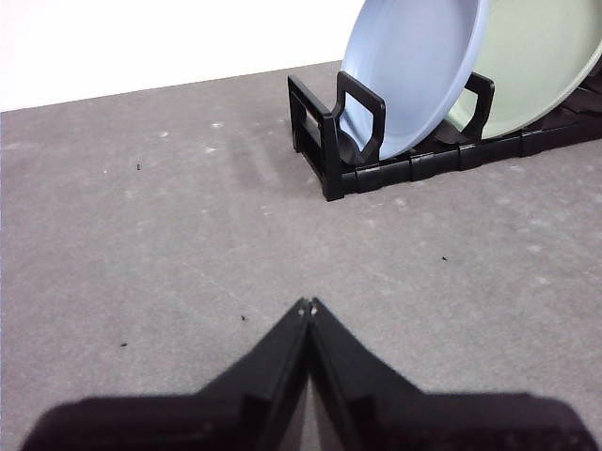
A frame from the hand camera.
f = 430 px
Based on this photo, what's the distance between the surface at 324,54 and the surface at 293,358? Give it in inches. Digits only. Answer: 28.5
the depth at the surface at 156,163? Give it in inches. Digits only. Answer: 18.0
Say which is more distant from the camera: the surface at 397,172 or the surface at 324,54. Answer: surface at 324,54
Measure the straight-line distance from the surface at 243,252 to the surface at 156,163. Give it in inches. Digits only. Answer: 7.6
